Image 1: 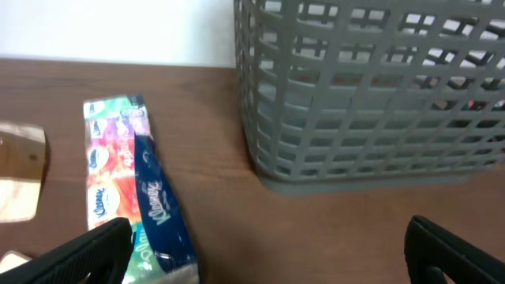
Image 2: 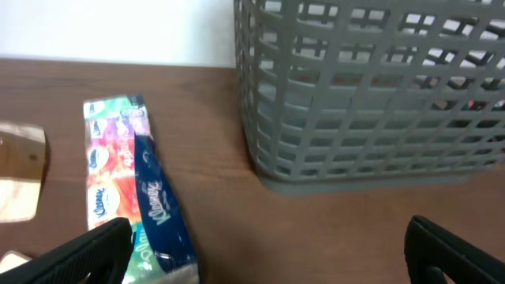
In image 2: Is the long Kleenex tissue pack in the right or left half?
left

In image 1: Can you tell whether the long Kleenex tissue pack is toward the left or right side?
left

